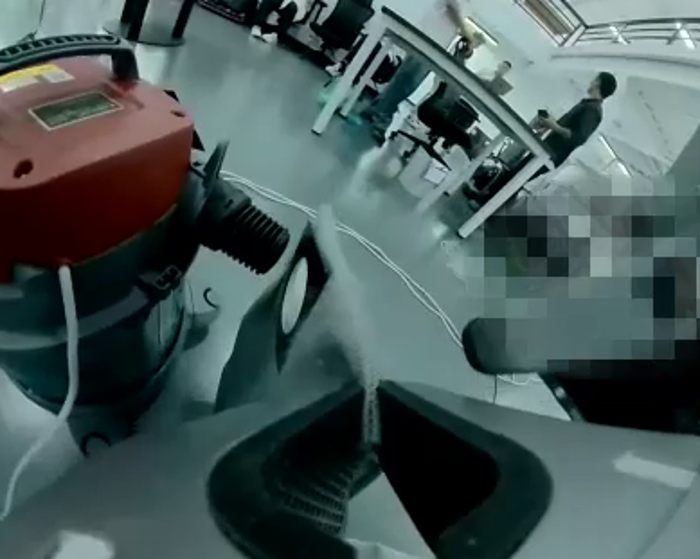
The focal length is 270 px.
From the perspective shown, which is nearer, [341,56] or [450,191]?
[450,191]

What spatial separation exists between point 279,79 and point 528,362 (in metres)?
2.256

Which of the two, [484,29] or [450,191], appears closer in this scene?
[450,191]

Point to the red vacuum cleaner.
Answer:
(63, 184)

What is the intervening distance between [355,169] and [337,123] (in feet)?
2.042

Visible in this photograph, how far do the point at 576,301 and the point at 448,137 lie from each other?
2.504 metres

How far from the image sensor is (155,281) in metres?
0.196

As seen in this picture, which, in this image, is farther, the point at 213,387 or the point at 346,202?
the point at 346,202

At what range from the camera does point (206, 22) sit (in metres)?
1.776

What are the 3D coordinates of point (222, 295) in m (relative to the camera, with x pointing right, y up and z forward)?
(-0.280, -0.038, 0.571)

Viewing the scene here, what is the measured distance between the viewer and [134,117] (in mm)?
141

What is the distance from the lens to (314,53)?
2667 millimetres

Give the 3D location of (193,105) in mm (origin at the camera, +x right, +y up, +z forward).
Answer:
(-671, 717, 923)

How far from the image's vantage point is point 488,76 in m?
2.857

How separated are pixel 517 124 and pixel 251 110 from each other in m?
1.365

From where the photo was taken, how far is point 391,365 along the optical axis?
28.00 inches

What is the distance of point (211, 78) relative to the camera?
115.2 centimetres

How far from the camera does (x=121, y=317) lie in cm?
17.7
